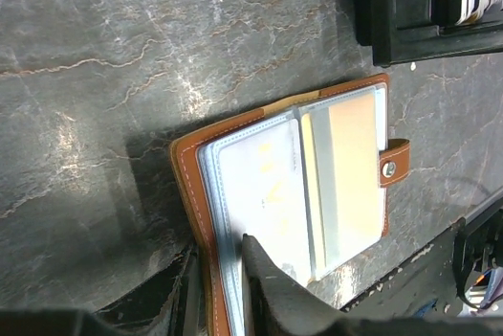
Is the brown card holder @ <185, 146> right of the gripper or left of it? left
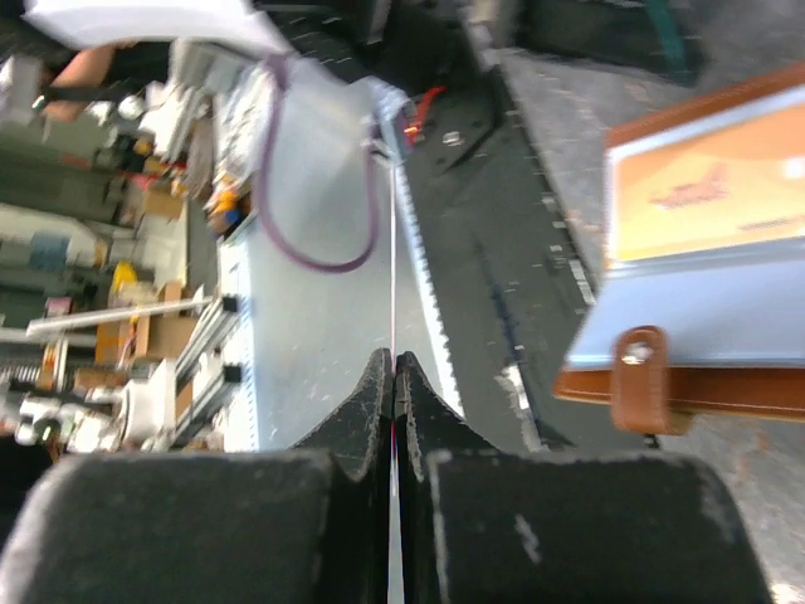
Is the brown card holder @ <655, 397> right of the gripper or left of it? right
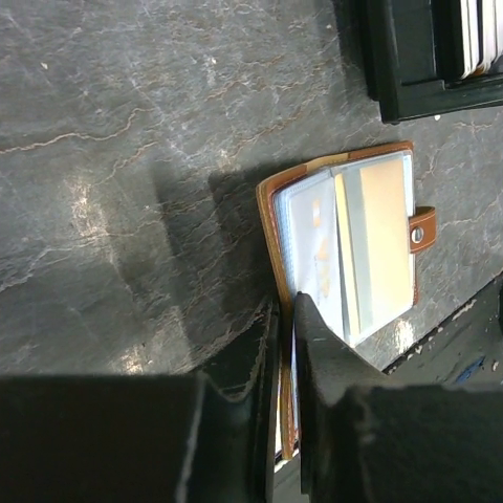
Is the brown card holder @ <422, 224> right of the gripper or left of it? right
